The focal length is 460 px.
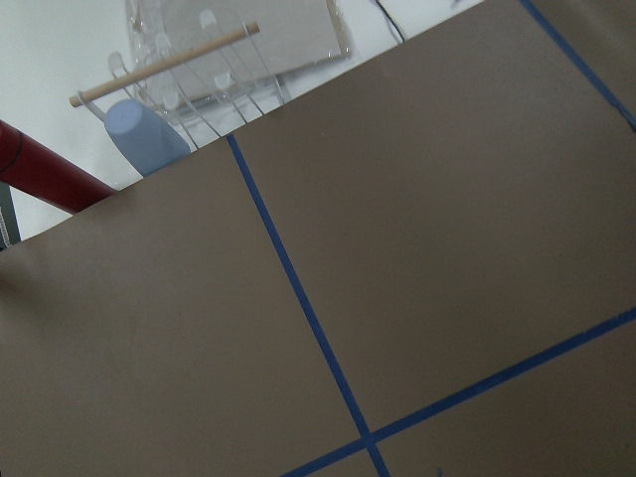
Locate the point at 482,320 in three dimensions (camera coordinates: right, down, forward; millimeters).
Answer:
(165, 80, 466)

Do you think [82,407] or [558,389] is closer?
[558,389]

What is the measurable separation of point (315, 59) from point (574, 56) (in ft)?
1.158

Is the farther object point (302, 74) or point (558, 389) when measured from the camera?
point (302, 74)

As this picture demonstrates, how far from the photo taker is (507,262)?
18.78 inches

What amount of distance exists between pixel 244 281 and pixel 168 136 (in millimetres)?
221

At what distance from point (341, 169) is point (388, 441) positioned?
0.978ft

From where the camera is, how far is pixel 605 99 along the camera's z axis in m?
0.505

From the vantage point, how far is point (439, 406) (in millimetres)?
452

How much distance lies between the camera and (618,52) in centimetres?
51.8

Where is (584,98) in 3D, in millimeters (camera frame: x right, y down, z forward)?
(295, -158, 510)

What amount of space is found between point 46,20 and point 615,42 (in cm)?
92.5

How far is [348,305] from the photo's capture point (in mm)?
497

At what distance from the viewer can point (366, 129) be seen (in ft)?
1.811

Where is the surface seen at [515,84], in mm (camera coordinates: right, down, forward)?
(226, -180, 531)

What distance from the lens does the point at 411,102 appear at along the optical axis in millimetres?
550

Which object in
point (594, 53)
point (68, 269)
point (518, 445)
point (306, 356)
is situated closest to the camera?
point (518, 445)

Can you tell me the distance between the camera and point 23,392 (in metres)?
0.543

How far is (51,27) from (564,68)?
2.817 ft

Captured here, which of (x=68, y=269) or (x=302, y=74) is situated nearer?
(x=68, y=269)

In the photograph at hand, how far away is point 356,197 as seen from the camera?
0.530 m

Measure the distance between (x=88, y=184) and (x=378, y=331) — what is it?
1.408 feet

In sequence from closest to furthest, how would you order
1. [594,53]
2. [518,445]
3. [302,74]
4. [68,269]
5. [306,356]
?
[518,445] < [306,356] < [594,53] < [68,269] < [302,74]
